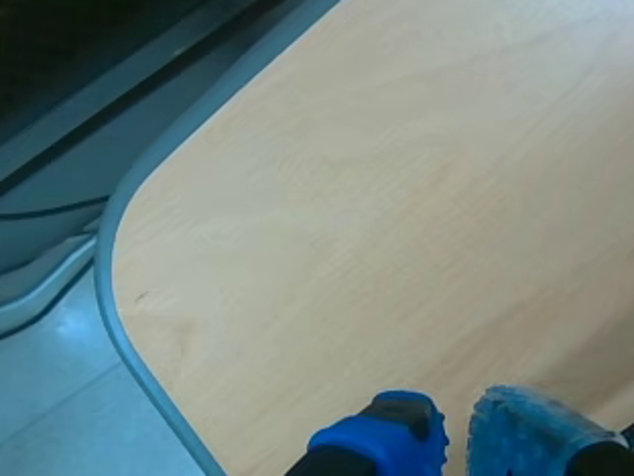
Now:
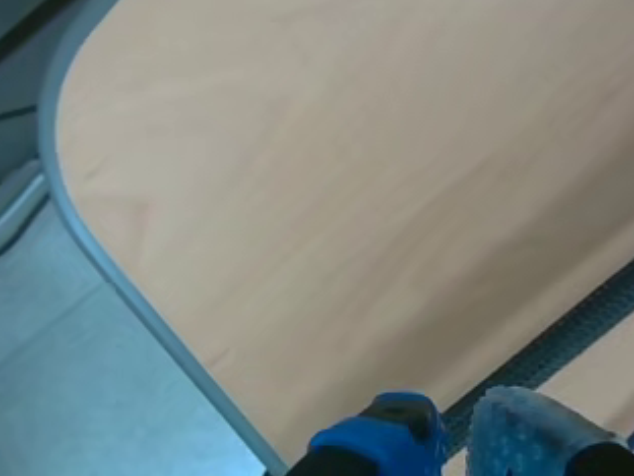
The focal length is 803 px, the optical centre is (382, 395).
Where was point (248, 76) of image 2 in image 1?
[298, 216]
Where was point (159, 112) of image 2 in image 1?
[211, 244]
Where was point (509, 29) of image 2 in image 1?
[544, 187]
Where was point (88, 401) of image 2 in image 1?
[102, 473]
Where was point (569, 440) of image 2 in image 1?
on the gripper
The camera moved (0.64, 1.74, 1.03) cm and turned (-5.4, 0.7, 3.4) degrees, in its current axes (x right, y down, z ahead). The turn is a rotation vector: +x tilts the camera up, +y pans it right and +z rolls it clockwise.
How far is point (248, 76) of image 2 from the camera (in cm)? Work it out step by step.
In image 1: (298, 216)
Lens distortion: small
With the camera's turn undone = (298, 216) rotated by (5.4, -0.7, -3.4) degrees = (273, 140)
Parallax in y = 140 - 76 = 64 px
Pixels from centre = 140 - 395 = -255 px
Depth = (focal length · move down - pixels from centre · move ahead) / parallax = (803 · 1.74 - (-255) · 1.03) / 64 = (1397.22 - (-262.65)) / 64 = 1659.87 / 64 = 25.9 cm
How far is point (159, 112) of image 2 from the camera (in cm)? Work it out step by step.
In image 1: (211, 244)
Lens distortion: small
With the camera's turn undone = (211, 244) rotated by (5.4, -0.7, -3.4) degrees = (186, 175)
Parallax in y = 175 - 112 = 63 px
Pixels from centre = 175 - 395 = -220 px
Depth = (focal length · move down - pixels from centre · move ahead) / parallax = (803 · 1.74 - (-220) · 1.03) / 63 = (1397.22 - (-226.6)) / 63 = 1623.82 / 63 = 25.8 cm
